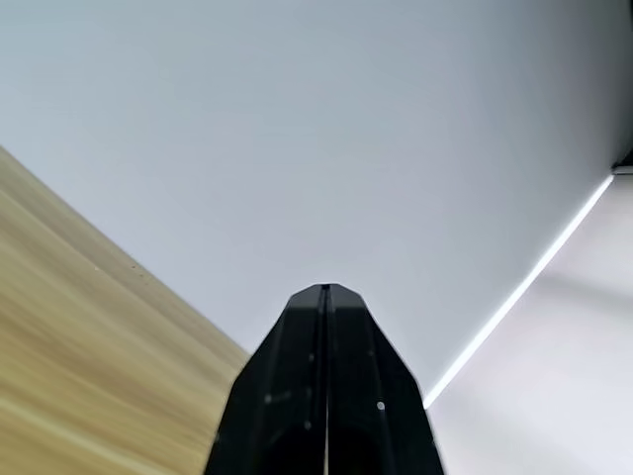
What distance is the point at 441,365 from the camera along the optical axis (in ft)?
3.109

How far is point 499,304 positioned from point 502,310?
0.082 ft

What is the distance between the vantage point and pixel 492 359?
3.027 feet

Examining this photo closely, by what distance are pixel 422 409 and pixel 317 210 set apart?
66.9 cm

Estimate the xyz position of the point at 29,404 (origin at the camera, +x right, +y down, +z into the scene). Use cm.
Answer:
(-20.2, 10.2, 20.5)

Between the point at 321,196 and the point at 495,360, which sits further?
the point at 495,360

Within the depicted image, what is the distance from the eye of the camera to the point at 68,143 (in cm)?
51.3

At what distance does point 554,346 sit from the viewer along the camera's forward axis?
33.79 inches

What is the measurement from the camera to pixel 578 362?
0.806m

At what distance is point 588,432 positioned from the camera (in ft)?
2.332

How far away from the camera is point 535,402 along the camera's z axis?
2.642 feet

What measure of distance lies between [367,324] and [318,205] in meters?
0.654

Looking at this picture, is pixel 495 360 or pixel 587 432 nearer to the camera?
pixel 587 432

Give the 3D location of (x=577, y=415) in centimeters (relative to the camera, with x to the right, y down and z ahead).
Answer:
(64.8, 39.3, 74.3)

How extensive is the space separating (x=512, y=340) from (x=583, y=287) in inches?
10.28

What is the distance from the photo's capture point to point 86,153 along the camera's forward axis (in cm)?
52.6

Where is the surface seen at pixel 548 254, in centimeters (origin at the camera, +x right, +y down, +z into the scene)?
(77.0, -1.1, 100.5)

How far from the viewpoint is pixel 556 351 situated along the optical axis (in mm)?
849

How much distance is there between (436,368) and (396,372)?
1.004 meters

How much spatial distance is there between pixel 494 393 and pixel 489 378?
42mm
